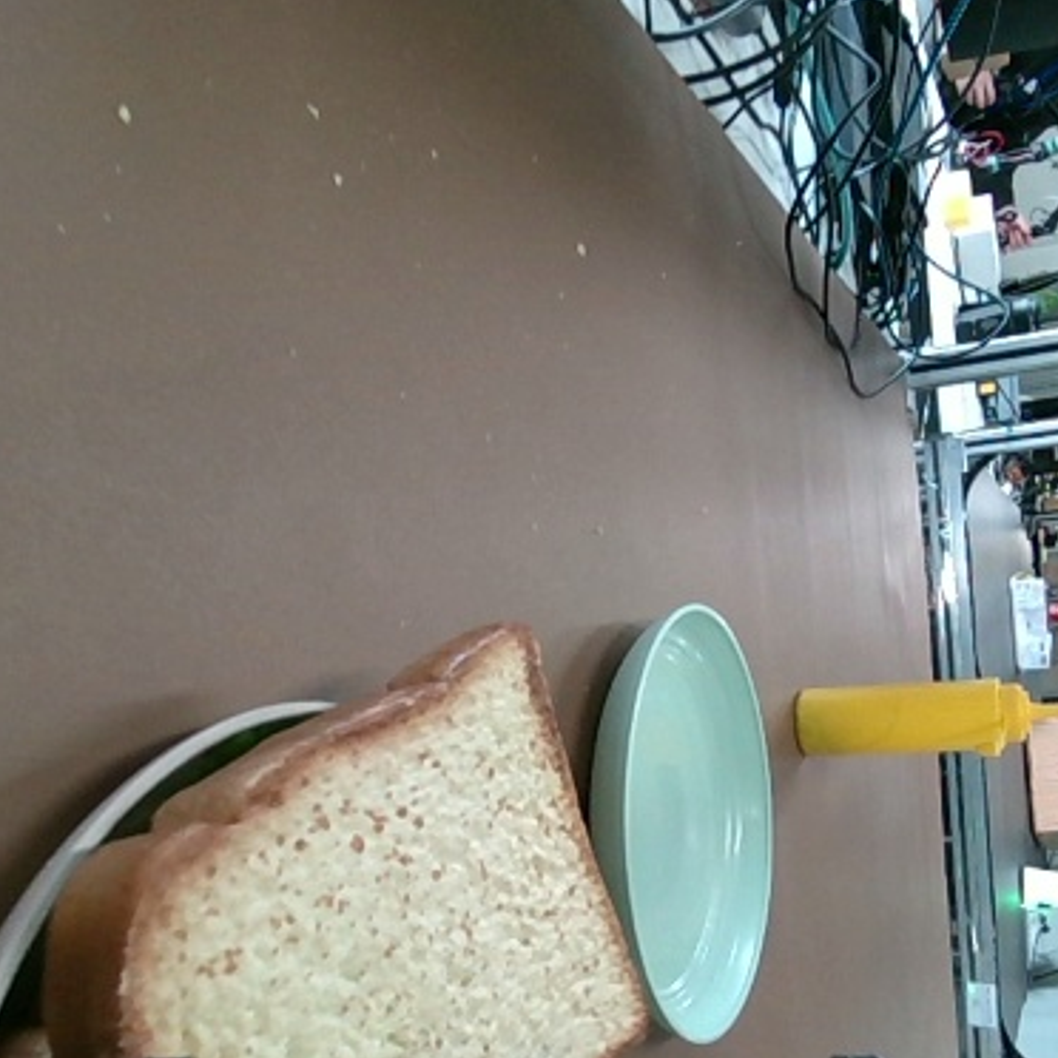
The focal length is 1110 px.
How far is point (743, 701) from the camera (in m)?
0.585
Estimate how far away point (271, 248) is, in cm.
29.8
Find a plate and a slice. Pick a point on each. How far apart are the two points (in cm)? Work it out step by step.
Plate: pixel (681, 783), depth ≈ 54.4 cm
Slice: pixel (365, 922), depth ≈ 21.5 cm
Offset in the image plane ≈ 9.0 cm
Depth offset = 54.4 - 21.5 = 32.9 cm
Straight-line distance = √(offset in the image plane² + depth offset²) = √(9.0² + 32.9²) = 34.1 cm
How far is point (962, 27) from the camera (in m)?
1.065
